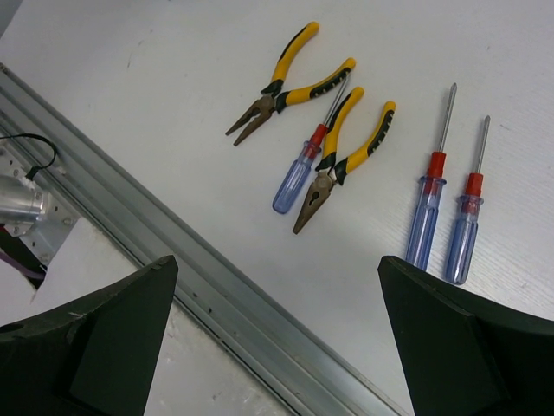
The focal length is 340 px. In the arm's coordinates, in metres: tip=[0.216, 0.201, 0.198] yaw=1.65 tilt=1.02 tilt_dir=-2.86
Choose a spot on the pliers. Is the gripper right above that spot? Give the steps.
Pliers: at (272, 101)
Spot straight below the gripper: (342, 261)
Offset right in the image ≈ -0.070 m
Offset up in the image ≈ 0.176 m
Image right, in the arm's axes = (cos(yaw), sin(yaw)) = (cos(1.65), sin(1.65)) = (-0.079, 0.997)
Image up, in the arm's axes = (-sin(yaw), cos(yaw)) = (-0.997, -0.079)
Move = offset right * image right + offset up * image up = -0.070 * (-0.079, 0.997) + 0.176 * (-0.997, -0.079) = (-0.170, -0.084) m
New position = tip + move = (0.216, 0.201) + (-0.170, -0.084) = (0.046, 0.117) m
Distance to move = sqrt((-0.170)^2 + (-0.084)^2) = 0.190 m
Lined up (within 0.02 m)? 0.190 >= 0.02, so no
